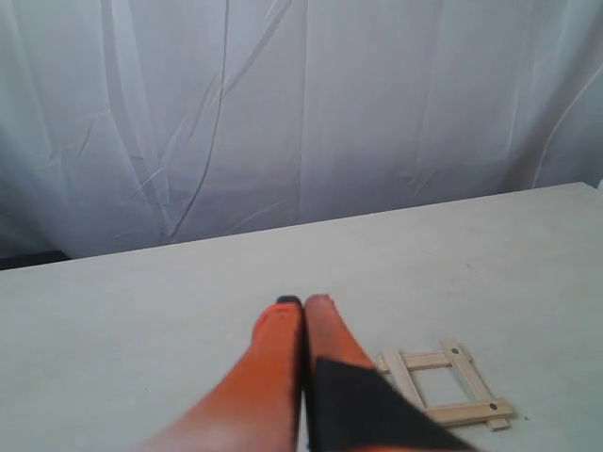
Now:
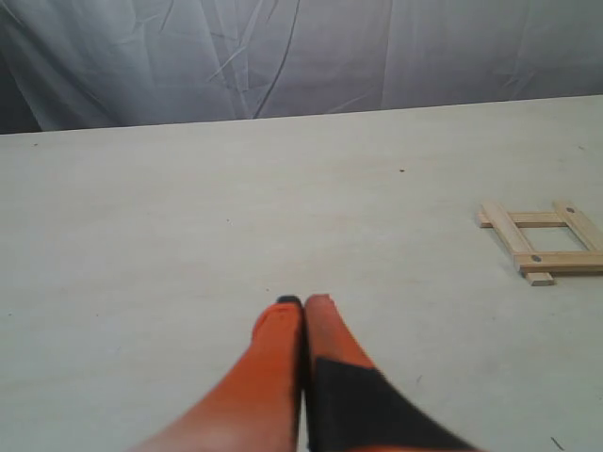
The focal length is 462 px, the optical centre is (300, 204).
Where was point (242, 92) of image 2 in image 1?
[164, 205]
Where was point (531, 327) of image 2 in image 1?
out of view
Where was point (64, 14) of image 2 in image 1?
out of view
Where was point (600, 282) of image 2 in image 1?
[477, 435]
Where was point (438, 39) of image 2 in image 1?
[346, 151]
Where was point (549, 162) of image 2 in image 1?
[441, 286]
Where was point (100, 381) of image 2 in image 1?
out of view
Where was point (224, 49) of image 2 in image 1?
[144, 170]
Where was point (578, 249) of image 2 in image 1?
[461, 394]
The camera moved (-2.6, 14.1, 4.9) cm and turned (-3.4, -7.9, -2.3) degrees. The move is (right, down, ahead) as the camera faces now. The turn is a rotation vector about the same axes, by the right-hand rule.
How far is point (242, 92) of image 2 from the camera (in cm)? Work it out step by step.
Match in image 1: (164, 205)
Lens distortion: small
With the camera's turn undone = (164, 205) rotated by (3.4, 7.9, 2.3) degrees = (231, 174)
Disparity in y = 174 - 92 = 82 px
Pixels from centre = 174 - 204 = -30 px
Depth = (focal length × move down - pixels from centre × move ahead) / disparity = (462 × 14.1 - (-30) × 4.9) / 82 = (6514.2 - (-147)) / 82 = 6661.2 / 82 = 81.2 cm
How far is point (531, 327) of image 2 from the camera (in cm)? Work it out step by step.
Match in image 1: out of view, so can't triangulate
Depth ≈ 35.2 cm
